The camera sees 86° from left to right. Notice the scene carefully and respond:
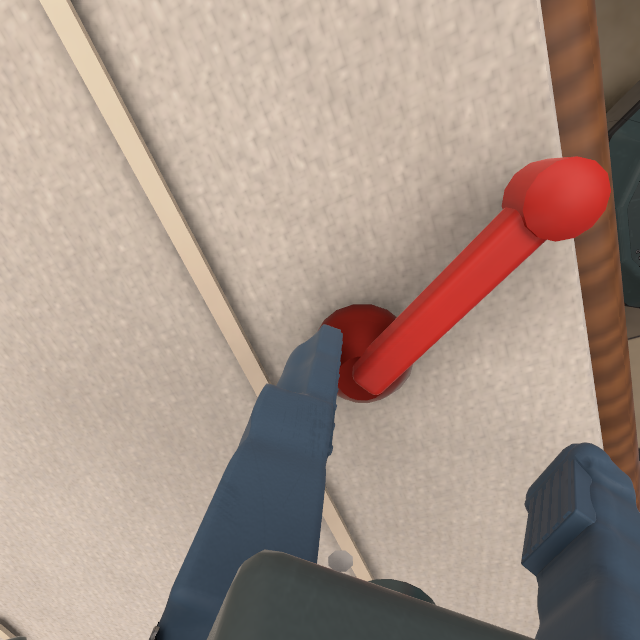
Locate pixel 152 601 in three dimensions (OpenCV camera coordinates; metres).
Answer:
(-0.148, 0.249, 0.304)

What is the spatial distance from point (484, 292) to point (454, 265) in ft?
0.049

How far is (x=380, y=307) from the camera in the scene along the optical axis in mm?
176

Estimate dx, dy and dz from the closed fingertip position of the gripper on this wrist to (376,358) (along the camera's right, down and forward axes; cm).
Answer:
(1.8, -0.2, -0.6)

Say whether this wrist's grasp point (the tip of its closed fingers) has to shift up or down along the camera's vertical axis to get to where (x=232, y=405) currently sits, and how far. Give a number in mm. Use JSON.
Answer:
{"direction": "down", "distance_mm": 34}

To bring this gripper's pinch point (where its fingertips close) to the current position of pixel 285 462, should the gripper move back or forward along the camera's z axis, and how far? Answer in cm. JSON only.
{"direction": "back", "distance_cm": 7.8}

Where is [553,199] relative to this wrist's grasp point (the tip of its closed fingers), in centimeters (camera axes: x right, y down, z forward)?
(6.8, -5.6, -4.2)

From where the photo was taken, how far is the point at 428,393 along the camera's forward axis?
0.633ft

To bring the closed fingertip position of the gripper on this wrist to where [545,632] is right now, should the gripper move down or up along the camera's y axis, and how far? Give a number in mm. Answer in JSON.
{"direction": "down", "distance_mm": 58}

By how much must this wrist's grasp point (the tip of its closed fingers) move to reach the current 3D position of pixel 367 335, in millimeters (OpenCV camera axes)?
(17, -11, 8)

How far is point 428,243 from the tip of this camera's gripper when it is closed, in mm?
72

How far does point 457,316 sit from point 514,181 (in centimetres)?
5.2

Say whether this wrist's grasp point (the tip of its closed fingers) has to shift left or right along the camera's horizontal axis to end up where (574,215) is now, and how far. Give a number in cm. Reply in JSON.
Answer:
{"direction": "right", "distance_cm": 7.5}

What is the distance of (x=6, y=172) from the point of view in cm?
16.8

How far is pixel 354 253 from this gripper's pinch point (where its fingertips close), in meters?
0.055

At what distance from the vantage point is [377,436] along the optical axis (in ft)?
0.683

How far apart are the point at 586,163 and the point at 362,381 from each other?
0.106m

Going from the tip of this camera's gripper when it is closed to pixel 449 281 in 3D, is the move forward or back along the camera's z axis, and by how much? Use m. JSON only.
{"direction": "back", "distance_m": 0.021}

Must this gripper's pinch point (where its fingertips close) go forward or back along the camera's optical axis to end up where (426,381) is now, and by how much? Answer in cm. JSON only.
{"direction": "forward", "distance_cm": 4.0}

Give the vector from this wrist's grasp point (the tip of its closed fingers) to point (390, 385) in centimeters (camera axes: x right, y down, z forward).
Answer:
(2.8, 1.2, 1.1)
